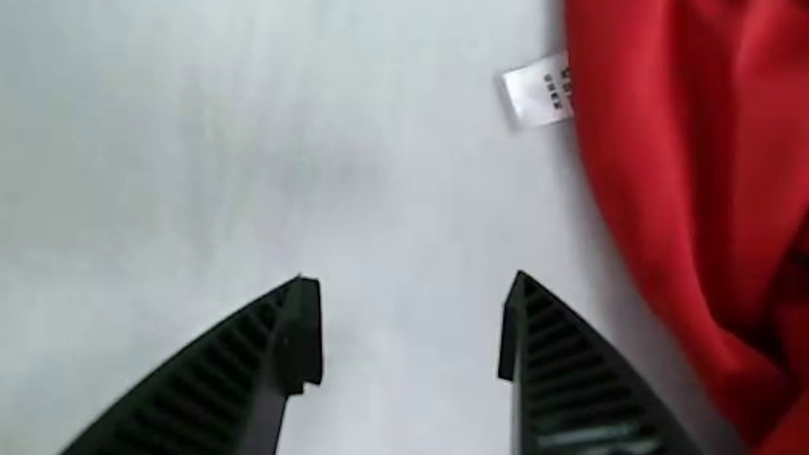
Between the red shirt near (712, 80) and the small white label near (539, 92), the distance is 4 centimetres.
